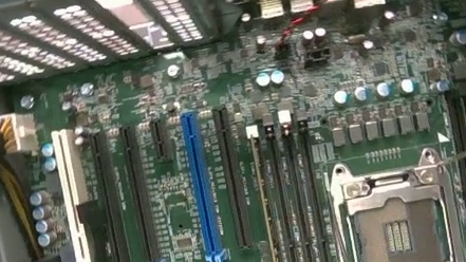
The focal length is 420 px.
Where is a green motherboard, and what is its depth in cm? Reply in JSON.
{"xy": [229, 134], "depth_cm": 26.0}
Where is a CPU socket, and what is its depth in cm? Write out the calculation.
Position in the image: (398, 235)
Opposite edges: (338, 246), (459, 225)
Apparent size = sqrt((459 - 338)^2 + (246 - 225)^2) = 123 px
Real size: about 7.7 cm
Depth = focal length * real size / apparent size = 420 * 7.7 / 123 = 26.3 cm
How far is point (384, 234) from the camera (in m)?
0.262
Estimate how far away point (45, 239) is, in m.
0.269
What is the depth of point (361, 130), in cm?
26.1
